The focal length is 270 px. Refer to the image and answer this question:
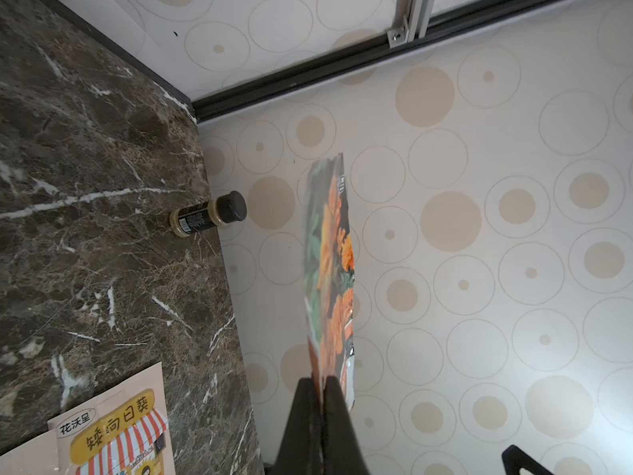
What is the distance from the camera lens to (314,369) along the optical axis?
85 mm

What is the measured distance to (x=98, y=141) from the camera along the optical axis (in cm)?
30.3

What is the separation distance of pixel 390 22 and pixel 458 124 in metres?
0.207

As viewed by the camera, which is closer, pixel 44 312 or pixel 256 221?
pixel 44 312

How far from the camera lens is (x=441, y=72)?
0.499m

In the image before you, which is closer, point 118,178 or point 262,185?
point 118,178

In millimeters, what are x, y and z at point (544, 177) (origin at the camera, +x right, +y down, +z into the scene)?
(402, -99, 471)

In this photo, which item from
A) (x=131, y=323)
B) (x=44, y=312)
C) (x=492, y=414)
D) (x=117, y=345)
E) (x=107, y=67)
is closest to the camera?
(x=44, y=312)

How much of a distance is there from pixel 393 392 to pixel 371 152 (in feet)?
1.458

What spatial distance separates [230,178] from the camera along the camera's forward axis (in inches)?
22.79

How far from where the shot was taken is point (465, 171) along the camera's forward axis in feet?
1.623

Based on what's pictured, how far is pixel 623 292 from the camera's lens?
0.454 metres

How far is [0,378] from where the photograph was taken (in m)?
0.191

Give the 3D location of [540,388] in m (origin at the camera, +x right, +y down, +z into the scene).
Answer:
(0.403, 0.254, 0.480)

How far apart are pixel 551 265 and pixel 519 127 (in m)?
0.237

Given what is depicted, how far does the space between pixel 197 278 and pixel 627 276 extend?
71.4cm

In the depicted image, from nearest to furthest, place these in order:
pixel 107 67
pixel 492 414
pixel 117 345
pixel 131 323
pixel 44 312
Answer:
1. pixel 44 312
2. pixel 117 345
3. pixel 131 323
4. pixel 107 67
5. pixel 492 414

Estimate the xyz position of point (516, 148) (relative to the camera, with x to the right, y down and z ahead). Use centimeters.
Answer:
(35.8, -14.9, 47.9)

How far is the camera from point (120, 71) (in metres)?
0.354

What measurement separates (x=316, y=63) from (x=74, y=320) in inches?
20.32

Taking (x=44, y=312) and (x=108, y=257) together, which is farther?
(x=108, y=257)

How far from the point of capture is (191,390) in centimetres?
36.7

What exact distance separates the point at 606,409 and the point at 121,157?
2.750 feet
